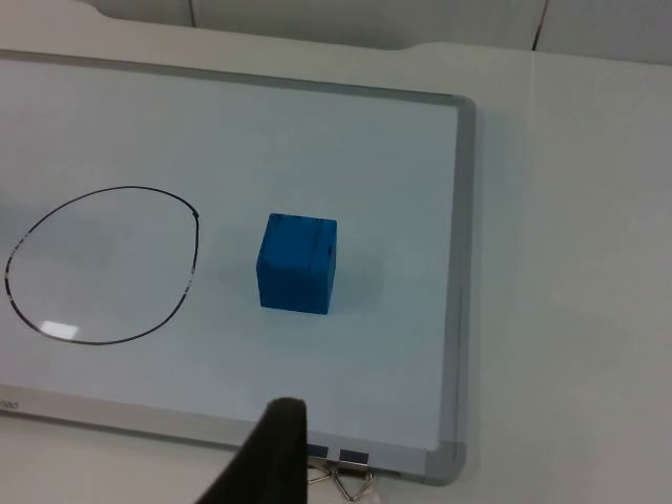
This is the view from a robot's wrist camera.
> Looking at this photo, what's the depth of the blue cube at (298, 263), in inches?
17.1 in
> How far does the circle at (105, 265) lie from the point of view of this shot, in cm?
49.9 cm
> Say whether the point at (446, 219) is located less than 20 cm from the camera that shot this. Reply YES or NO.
NO
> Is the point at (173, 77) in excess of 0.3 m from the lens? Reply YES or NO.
YES
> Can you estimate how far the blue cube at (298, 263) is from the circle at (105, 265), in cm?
16.7 cm
